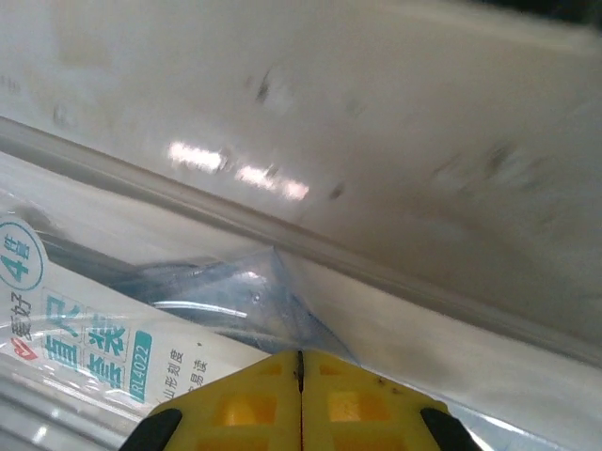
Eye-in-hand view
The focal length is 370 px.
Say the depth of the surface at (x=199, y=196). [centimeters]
8.8
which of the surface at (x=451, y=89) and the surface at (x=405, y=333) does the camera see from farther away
surface at (x=405, y=333)
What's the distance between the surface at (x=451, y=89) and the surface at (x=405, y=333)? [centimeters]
5.5
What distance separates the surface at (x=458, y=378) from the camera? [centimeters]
9.0
